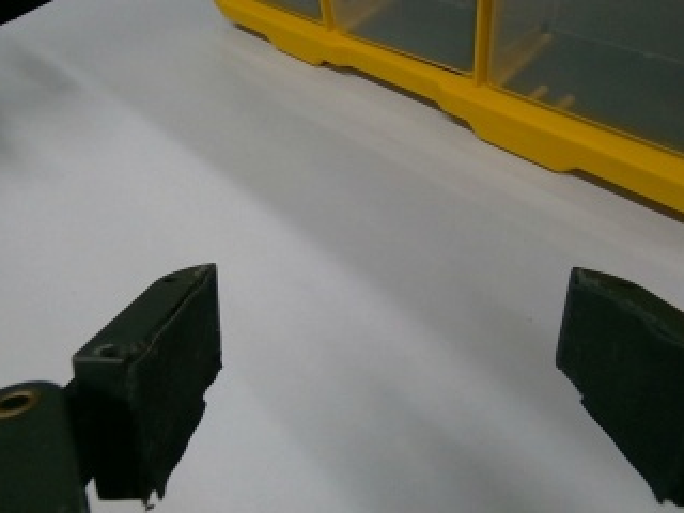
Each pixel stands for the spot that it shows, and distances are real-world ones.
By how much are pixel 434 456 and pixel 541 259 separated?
9.9 cm

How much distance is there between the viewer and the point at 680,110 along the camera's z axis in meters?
0.19

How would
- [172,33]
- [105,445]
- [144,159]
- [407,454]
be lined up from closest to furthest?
[105,445] < [407,454] < [144,159] < [172,33]

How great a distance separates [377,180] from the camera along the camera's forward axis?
25.6 centimetres

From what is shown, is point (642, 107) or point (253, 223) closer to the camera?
point (642, 107)

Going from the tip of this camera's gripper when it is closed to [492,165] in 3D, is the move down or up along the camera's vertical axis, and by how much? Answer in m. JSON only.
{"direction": "up", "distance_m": 0.057}

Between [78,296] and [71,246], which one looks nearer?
[78,296]

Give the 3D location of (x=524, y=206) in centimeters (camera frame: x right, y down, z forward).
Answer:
(9.0, -2.5, 22.7)

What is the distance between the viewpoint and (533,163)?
0.798 ft

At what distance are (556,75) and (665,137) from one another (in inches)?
2.17

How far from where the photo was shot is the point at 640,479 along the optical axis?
5.97 inches

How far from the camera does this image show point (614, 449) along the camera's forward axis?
158 millimetres

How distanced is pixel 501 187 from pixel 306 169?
10.9 cm

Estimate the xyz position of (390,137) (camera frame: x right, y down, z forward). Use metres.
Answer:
(0.029, -0.070, 0.275)

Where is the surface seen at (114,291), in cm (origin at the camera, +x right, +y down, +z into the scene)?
(-11.9, 1.8, 24.2)

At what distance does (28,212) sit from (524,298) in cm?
29.9

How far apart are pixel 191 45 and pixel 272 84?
0.11 metres

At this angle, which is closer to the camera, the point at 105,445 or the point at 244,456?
the point at 105,445

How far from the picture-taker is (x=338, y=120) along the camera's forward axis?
0.29 metres

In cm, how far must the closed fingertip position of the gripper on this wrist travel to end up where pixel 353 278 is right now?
10.8

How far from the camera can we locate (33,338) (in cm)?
23.4

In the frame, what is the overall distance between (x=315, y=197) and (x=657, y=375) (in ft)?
0.66

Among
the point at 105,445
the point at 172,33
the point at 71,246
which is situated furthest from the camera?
the point at 172,33

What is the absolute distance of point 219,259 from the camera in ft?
0.80

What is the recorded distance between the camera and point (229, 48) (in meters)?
0.38

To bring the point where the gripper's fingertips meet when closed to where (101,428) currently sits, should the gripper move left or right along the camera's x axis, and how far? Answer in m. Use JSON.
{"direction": "left", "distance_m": 0.043}

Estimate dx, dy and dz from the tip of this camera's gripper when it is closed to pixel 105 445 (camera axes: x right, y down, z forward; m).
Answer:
(-0.043, 0.018, -0.047)
